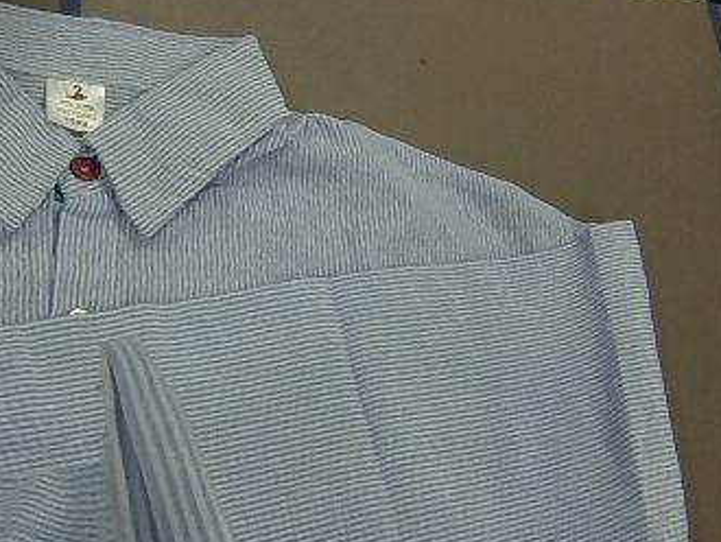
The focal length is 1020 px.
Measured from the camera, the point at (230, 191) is 45.4 centimeters away.
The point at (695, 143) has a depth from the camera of 60.1 centimeters.
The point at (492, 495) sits 44.8 centimeters from the camera.
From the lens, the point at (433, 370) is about 46.0 centimeters away.
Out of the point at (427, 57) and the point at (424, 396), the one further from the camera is the point at (427, 57).
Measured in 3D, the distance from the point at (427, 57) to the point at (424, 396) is 18.8 centimeters.
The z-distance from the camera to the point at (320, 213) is 47.0 centimeters.
